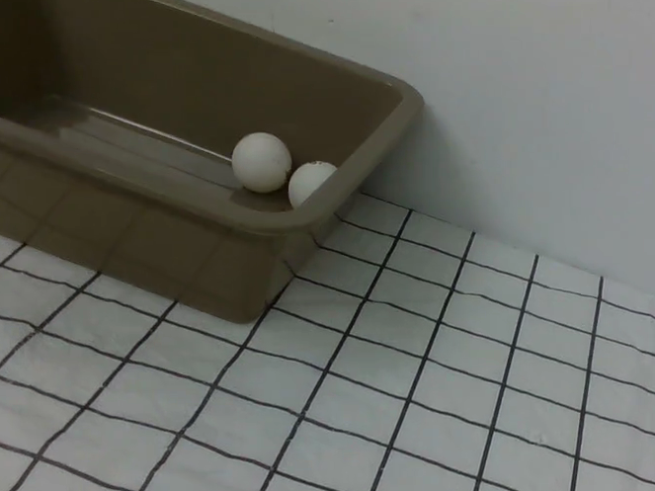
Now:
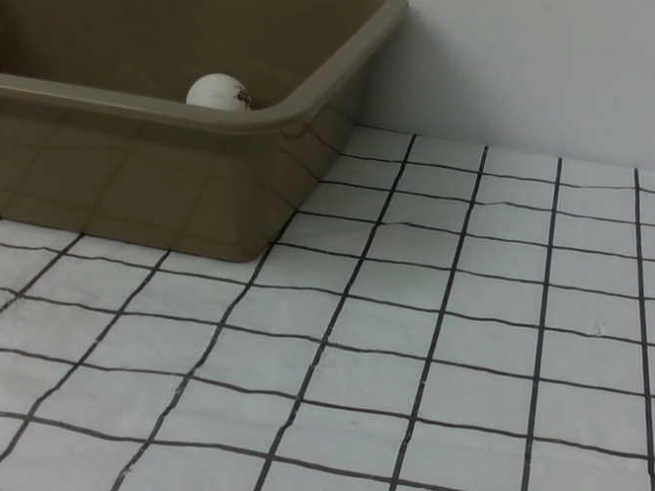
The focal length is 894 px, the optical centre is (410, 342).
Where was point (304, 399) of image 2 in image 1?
[277, 471]
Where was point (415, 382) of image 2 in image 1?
[375, 468]
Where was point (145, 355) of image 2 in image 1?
[144, 407]
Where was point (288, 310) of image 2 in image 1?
[275, 379]
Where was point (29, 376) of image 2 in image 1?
[41, 415]
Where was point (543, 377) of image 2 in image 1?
[485, 479]
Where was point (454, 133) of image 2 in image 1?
[446, 215]
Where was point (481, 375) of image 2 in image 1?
[432, 469]
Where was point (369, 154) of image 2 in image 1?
[368, 224]
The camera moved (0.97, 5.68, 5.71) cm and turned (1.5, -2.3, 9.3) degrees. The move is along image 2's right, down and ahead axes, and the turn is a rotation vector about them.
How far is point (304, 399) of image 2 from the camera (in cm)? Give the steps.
In image 1: (277, 471)
Lens distortion: small
Without the rotation = (277, 471) rotated by (-1.5, 2.3, -9.3) degrees = (337, 511)
Disparity in y = 511 - 399 = 112 px
Pixels from centre = 511 - 342 = 169 px
Depth = (focal length * move down - pixels from centre * move ahead) / disparity = (894 * 5.68 - 169 * 5.71) / 112 = (5077.92 - 964.99) / 112 = 4112.93 / 112 = 36.7 cm
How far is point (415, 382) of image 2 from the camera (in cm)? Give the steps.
In image 1: (375, 468)
Lens distortion: small
Without the rotation = (375, 468) rotated by (-1.5, 2.3, -9.3) degrees = (433, 493)
Disparity in y = 493 - 382 = 111 px
Pixels from centre = 493 - 342 = 151 px
Depth = (focal length * move down - pixels from centre * move ahead) / disparity = (894 * 5.68 - 151 * 5.71) / 111 = (5077.92 - 862.21) / 111 = 4215.71 / 111 = 38.0 cm
